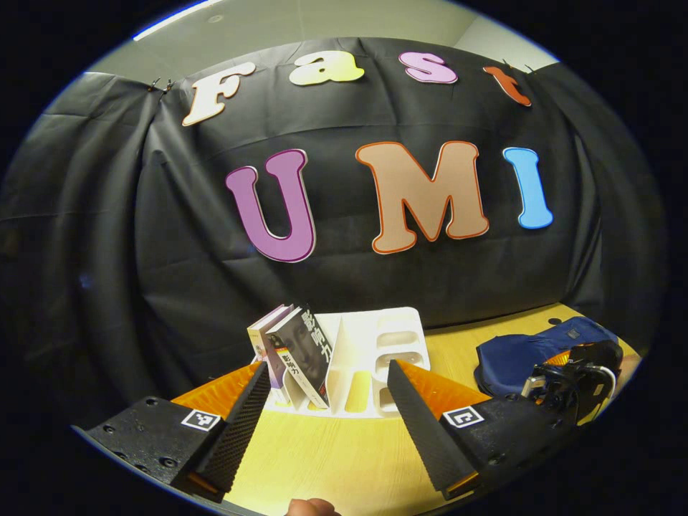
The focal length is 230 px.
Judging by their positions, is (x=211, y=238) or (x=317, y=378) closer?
(x=317, y=378)

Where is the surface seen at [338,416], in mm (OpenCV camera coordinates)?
(-4, 400, 398)

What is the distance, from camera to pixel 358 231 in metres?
0.599

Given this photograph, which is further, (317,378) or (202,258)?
(202,258)

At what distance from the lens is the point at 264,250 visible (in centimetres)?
64.5

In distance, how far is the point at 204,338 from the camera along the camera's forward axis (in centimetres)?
65.7

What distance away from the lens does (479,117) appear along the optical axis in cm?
49.3

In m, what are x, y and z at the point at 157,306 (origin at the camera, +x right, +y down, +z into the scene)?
(-0.612, 0.181, 0.556)

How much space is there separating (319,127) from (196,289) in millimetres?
702

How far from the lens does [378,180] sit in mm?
550

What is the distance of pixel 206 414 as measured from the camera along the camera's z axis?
0.060 m

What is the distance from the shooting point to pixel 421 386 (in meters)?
0.102

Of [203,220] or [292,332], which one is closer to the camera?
[292,332]

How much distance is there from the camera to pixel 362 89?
0.521 metres

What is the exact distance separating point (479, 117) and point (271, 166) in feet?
2.147

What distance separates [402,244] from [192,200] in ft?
2.200

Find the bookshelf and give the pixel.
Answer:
(370,358)

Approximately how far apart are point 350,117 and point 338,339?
2.237 ft
